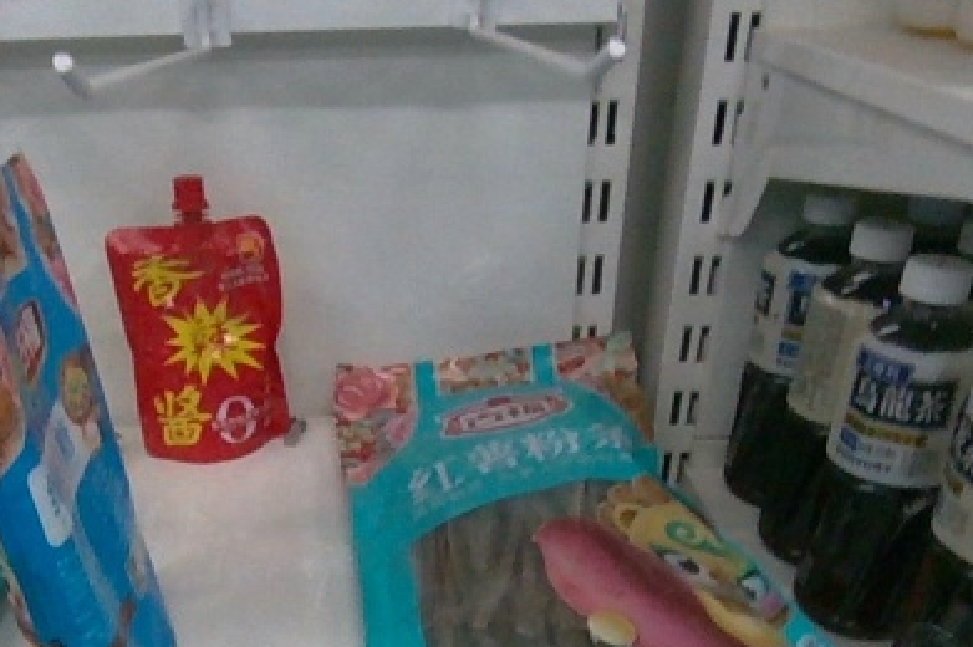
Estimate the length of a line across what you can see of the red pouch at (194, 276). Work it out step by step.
True size ~ 17.6 cm
Edge pixels: (174, 177), (232, 457)
Size in pixels = sqrt((232 - 174)**2 + (457 - 177)**2) = 286 px
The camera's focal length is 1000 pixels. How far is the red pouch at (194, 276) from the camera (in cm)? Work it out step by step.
Depth = focal length * true size / size in pixels = 1000 * 17.6 / 286 = 61.5 cm
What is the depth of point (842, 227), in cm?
59.5
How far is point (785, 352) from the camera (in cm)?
61.9
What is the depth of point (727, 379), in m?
0.70
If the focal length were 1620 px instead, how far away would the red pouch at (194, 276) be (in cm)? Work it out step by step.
Depth = focal length * true size / size in pixels = 1620 * 17.6 / 286 = 99.7 cm
